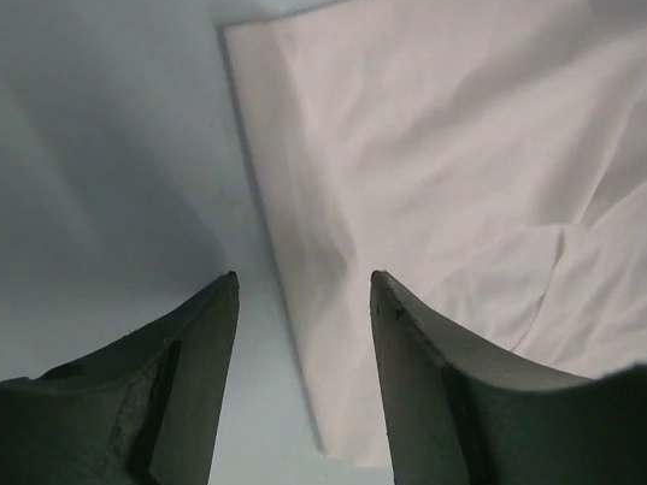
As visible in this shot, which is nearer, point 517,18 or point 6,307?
point 6,307

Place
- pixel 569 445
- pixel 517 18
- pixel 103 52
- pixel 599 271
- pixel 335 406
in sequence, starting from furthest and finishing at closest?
pixel 599 271 → pixel 335 406 → pixel 517 18 → pixel 103 52 → pixel 569 445

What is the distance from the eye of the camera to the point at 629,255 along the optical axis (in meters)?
0.237

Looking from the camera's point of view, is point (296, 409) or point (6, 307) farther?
point (296, 409)

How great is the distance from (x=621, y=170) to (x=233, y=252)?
6.99 inches

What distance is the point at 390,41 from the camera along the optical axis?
15.0 cm

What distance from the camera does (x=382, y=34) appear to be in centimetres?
14.8

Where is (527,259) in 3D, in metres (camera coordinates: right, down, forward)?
(0.088, 0.007, 0.208)

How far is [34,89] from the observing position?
113 mm

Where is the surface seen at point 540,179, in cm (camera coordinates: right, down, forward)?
(8.9, -2.6, 19.6)

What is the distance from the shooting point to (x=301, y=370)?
7.01 inches

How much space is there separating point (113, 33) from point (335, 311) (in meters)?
0.115

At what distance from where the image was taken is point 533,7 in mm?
168

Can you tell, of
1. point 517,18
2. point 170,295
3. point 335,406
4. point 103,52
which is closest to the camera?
point 103,52

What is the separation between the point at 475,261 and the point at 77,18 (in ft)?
0.533

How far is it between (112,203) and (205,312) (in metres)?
0.048

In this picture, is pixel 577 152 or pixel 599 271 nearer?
pixel 577 152

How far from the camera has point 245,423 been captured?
0.175 metres

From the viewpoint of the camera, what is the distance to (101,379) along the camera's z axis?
0.068 metres

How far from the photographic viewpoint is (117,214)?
0.132m

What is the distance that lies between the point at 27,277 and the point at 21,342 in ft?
0.067

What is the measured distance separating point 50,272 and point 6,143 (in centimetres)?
3.7

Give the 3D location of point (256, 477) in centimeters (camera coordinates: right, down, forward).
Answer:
(-2.7, 9.2, 18.6)
